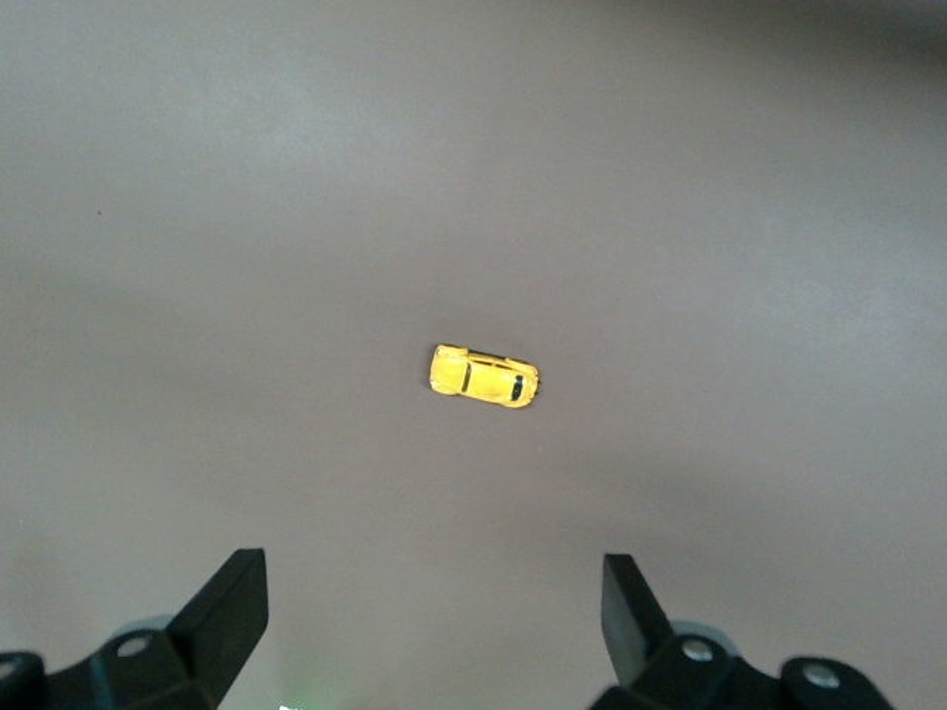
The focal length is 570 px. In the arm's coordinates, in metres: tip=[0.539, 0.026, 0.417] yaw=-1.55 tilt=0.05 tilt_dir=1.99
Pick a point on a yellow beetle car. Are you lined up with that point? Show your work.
Yellow beetle car: pixel (500, 380)
Spot straight below the gripper: (479, 364)
Offset right in the image: about 0.021 m
Offset up in the image: about -0.015 m
Image right, in the arm's axes = (cos(yaw), sin(yaw)) = (cos(-1.55), sin(-1.55)) = (0.021, -1.000)
Image up, in the arm's axes = (-sin(yaw), cos(yaw)) = (1.000, 0.021)
Move = offset right * image right + offset up * image up = 0.021 * (0.021, -1.000) + (-0.015) * (1.000, 0.021) = (-0.015, -0.021) m
Goal = tip + move = (0.539, 0.026) + (-0.015, -0.021) = (0.524, 0.005) m
Distance to move = sqrt((-0.015)^2 + (-0.021)^2) = 0.026 m
Lined up (within 0.02 m)? 0.026 >= 0.02, so no
